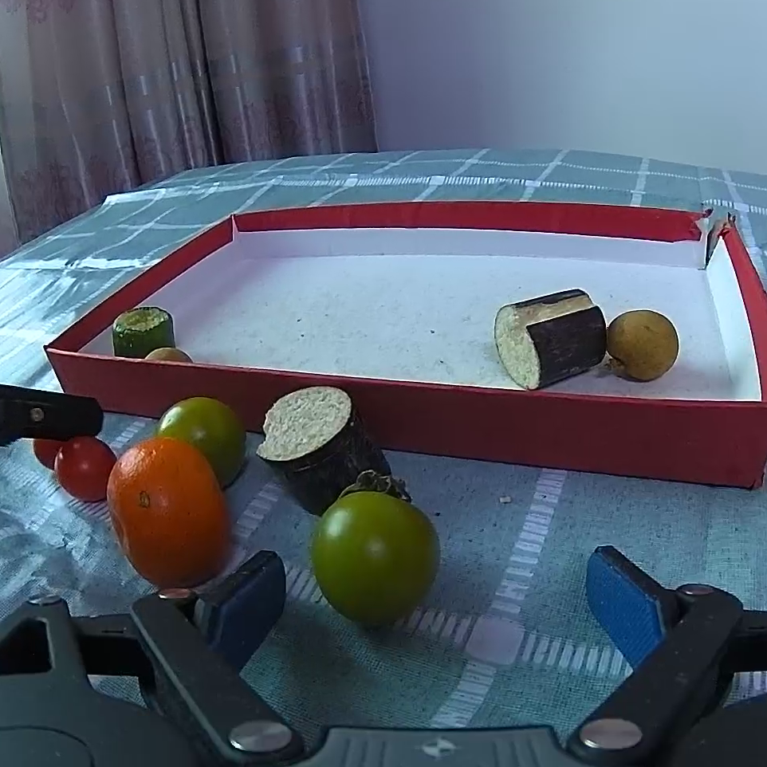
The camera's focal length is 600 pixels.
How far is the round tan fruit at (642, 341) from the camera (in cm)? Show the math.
Real size ≈ 2.9 cm
Opposite edges: (639, 310), (647, 382)
Apparent size = √((647 - 639)² + (382 - 310)²) = 72 px
Depth = focal length · real size / apparent size = 600 · 2.9 / 72 = 24.2 cm
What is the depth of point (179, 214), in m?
0.542
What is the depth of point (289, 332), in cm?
29.4
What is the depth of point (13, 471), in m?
0.222
